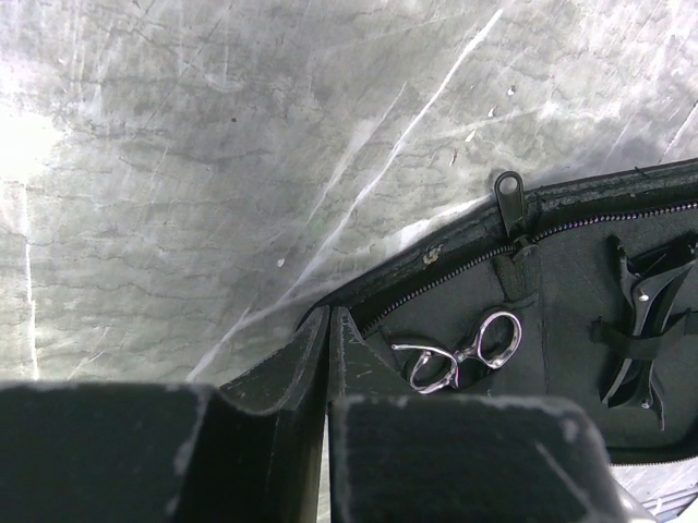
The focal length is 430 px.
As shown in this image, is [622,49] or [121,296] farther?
[622,49]

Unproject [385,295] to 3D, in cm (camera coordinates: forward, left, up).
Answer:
(15.7, -1.4, -1.2)

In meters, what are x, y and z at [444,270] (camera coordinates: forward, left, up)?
(0.161, -0.037, -0.002)

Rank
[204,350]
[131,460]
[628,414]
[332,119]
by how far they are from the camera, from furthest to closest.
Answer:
[628,414] > [204,350] > [332,119] > [131,460]

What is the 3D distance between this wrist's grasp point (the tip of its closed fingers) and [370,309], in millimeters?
16

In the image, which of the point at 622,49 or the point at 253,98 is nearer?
the point at 253,98

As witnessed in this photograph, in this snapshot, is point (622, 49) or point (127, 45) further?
point (622, 49)

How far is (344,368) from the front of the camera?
89 millimetres

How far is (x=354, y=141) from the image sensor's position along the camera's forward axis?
126 millimetres

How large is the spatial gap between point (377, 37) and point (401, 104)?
20 mm

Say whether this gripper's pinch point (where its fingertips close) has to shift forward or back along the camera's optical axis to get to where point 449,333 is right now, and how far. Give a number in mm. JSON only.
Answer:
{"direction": "forward", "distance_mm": 32}

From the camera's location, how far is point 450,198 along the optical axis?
0.501 feet

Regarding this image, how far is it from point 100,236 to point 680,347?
262 mm

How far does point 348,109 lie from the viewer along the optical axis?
12.1 cm

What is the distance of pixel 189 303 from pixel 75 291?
3.0 centimetres

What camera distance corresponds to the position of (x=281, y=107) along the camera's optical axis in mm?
113

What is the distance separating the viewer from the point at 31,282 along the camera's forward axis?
11.0 centimetres

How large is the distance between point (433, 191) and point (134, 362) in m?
0.113

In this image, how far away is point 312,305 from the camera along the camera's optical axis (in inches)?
5.98

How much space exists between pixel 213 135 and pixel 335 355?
6.4 cm

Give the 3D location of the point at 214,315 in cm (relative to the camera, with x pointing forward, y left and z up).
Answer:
(13.7, 4.3, -1.6)

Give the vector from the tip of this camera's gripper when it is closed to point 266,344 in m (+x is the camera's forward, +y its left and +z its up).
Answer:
(0.003, 0.023, -0.011)

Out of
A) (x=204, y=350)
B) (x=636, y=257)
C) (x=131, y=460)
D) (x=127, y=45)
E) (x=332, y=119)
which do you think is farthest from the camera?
(x=636, y=257)

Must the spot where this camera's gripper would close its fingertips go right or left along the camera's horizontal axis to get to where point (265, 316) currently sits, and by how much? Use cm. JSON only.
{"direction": "left", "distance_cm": 2.2}

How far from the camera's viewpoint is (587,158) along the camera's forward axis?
0.171 m

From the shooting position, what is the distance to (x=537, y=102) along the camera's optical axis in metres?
0.147

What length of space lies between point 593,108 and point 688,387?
0.578ft
